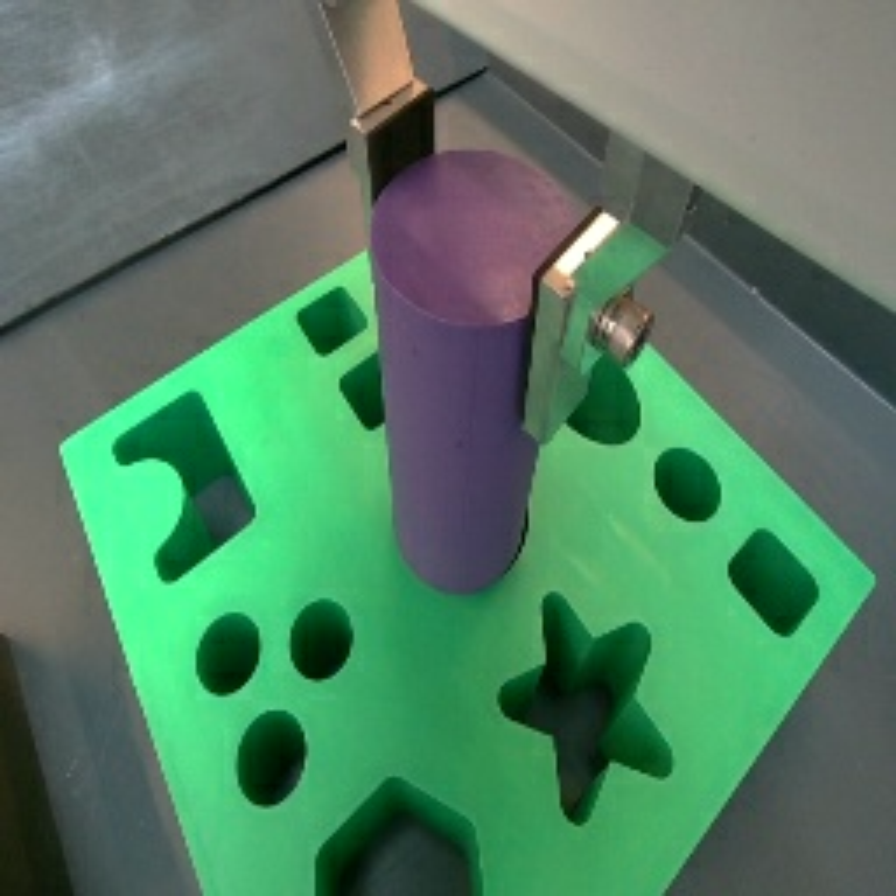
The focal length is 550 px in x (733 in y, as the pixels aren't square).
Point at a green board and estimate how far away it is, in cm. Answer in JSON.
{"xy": [299, 687], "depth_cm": 18.2}
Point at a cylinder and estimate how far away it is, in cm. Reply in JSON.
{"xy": [460, 239], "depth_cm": 12.5}
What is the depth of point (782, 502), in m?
0.216
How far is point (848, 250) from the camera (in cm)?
6.2
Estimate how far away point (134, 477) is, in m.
0.218
